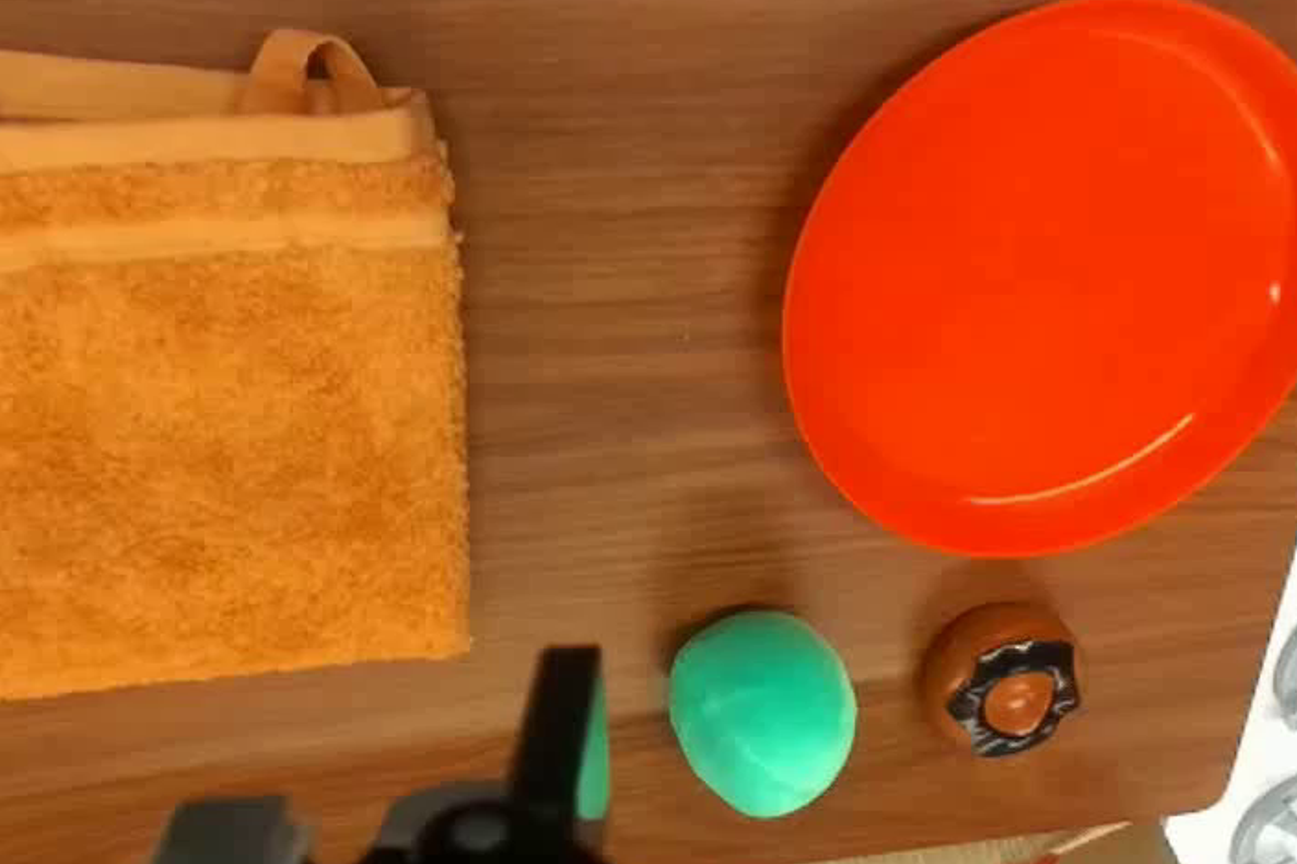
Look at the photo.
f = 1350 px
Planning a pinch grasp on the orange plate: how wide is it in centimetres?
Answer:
18.8
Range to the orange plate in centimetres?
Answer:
43.9
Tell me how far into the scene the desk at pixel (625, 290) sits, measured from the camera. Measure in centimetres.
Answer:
41.2
